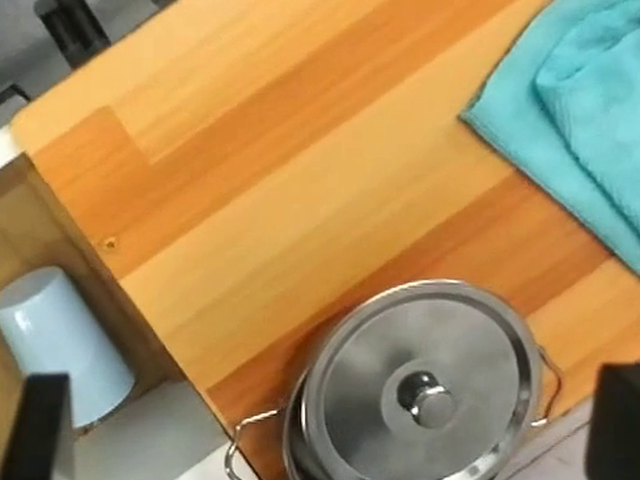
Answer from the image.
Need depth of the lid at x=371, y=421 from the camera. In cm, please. 38 centimetres
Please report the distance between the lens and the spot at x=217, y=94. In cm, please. 37 centimetres
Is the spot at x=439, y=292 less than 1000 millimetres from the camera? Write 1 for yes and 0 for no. 1
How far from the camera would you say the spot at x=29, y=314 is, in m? 0.41 metres
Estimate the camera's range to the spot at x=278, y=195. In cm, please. 38 centimetres
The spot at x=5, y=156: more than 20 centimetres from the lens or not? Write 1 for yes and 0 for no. 1
